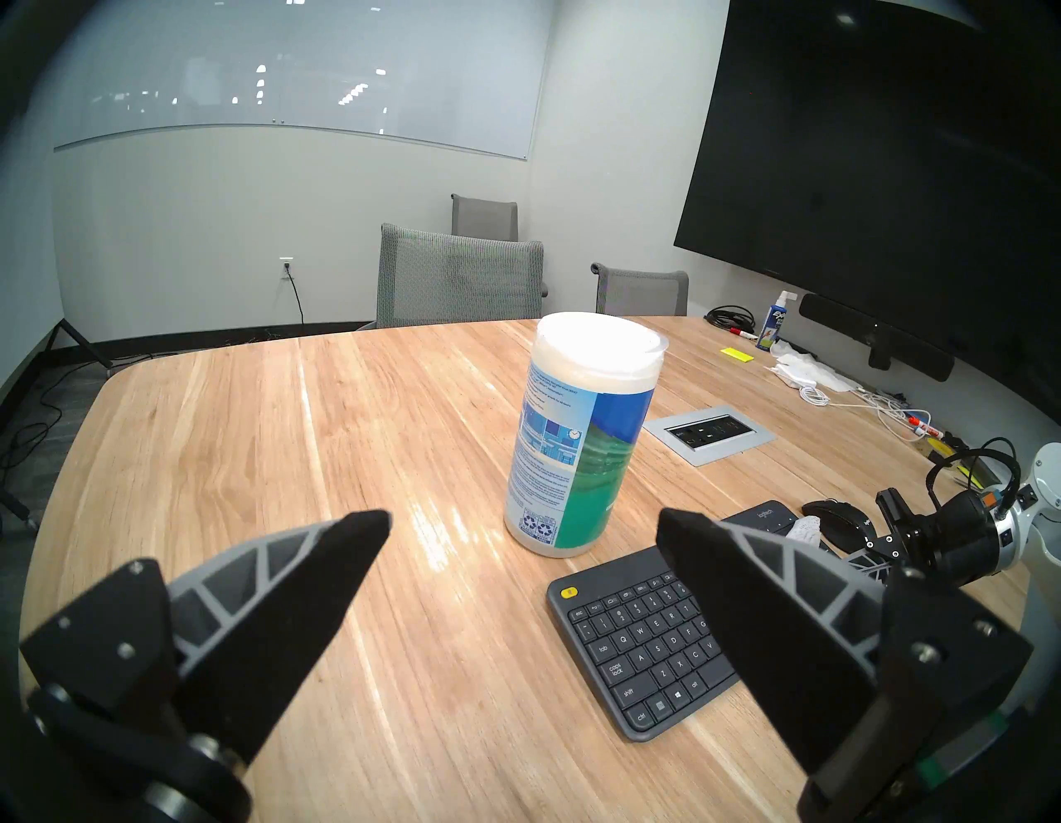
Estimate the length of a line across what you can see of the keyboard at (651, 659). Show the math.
Physical size: about 13.6 cm
Opposite edges: (598, 565), (685, 717)
Size in pixels = sqrt((685 - 598)^2 + (717 - 565)^2) = 175 px
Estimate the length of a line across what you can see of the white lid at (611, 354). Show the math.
Physical size: about 9.5 cm
Opposite edges: (536, 337), (661, 366)
Size in pixels = sqrt((661 - 536)^2 + (366 - 337)^2) = 128 px
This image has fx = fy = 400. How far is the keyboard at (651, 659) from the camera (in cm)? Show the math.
Distance = focal length * physical size / size in pixels = 400 * 13.6 / 175 = 31.1 cm
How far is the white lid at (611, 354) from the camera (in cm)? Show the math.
Distance = focal length * physical size / size in pixels = 400 * 9.5 / 128 = 29.7 cm
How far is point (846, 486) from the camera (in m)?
0.586
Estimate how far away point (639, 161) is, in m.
1.751
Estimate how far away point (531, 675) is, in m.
0.283
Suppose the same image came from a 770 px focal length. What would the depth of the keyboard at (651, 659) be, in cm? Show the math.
Distance = focal length * physical size / size in pixels = 770 * 13.6 / 175 = 59.8 cm
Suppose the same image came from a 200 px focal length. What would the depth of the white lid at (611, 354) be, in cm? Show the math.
Distance = focal length * physical size / size in pixels = 200 * 9.5 / 128 = 14.8 cm
